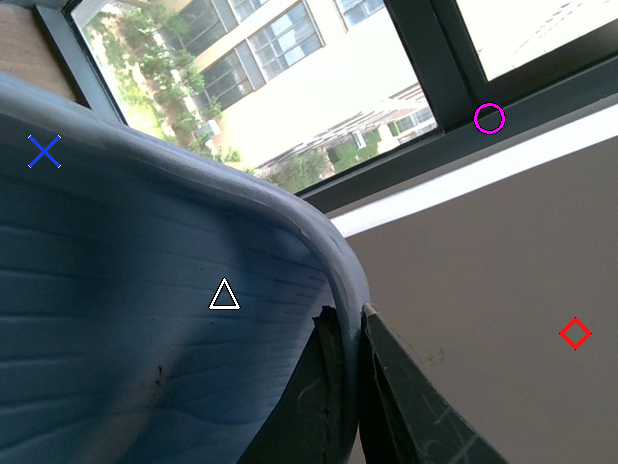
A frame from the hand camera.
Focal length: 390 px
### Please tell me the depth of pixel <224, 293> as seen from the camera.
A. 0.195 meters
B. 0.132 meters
B

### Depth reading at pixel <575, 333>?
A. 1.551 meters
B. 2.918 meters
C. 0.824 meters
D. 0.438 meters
D

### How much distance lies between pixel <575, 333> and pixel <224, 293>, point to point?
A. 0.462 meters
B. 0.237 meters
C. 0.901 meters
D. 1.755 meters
A

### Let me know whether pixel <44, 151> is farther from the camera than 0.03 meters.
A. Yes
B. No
A

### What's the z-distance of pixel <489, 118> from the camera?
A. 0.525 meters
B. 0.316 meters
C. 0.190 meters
A

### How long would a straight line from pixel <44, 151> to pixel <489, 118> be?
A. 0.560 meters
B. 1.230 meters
A

